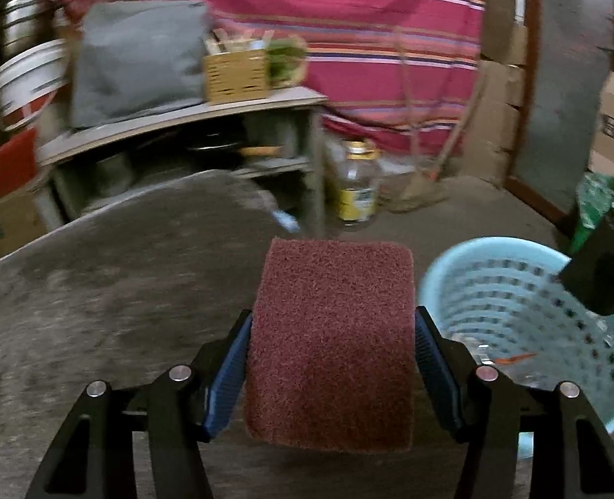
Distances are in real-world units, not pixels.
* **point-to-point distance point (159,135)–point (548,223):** 172.0 cm
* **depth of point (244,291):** 26.4 cm
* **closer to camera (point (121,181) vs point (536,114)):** point (121,181)
